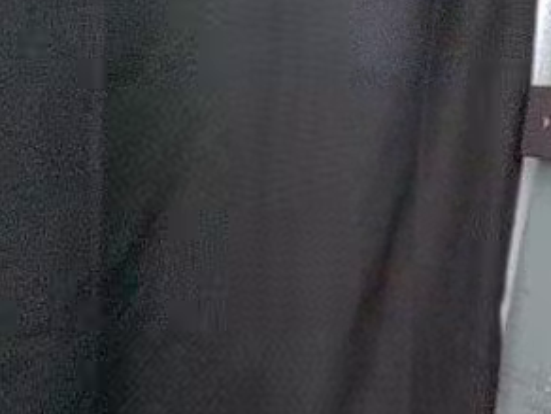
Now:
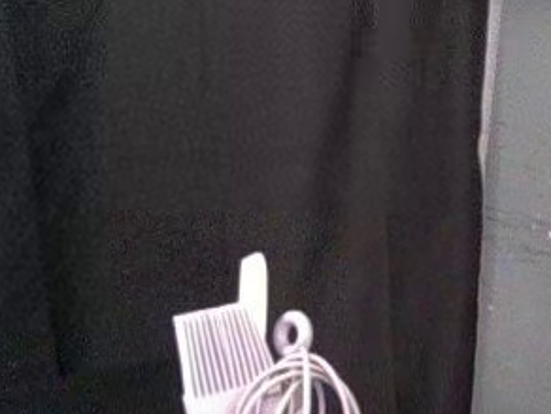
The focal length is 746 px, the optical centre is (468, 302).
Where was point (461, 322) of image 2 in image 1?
out of view
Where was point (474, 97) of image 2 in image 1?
[500, 266]
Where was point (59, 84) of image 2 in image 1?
[135, 246]
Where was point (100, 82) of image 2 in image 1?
[171, 245]
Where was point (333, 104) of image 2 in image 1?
[373, 267]
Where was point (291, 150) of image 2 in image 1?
[331, 306]
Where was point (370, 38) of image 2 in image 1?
[412, 211]
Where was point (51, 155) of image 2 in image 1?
[119, 307]
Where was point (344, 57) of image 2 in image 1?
[387, 227]
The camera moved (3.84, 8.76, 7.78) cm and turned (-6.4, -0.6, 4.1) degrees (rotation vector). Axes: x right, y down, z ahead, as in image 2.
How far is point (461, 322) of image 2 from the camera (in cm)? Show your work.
Match in image 1: out of view, so can't triangulate
Depth ≈ 95.3 cm
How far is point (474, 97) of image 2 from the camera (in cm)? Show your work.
Match in image 1: (500, 266)
Lens distortion: small
Corrected for the turn = (500, 266) rotated by (6.4, 0.6, -4.1) degrees = (503, 179)
Shift in y = 179 - 97 = 82 px
Pixels from centre = 179 - 302 = -123 px
Depth = (focal length · move down - pixels from centre · move ahead) / shift = (746 · 8.76 - (-123) · 7.78) / 82 = (6534.96 - (-956.94)) / 82 = 7491.9 / 82 = 91.4 cm
